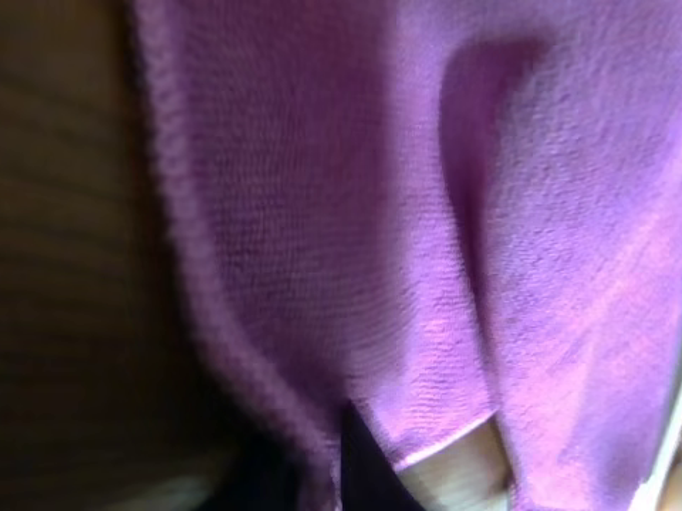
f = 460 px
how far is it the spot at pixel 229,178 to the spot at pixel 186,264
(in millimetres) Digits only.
15

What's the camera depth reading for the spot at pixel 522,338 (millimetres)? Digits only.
141

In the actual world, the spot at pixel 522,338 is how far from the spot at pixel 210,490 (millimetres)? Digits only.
98

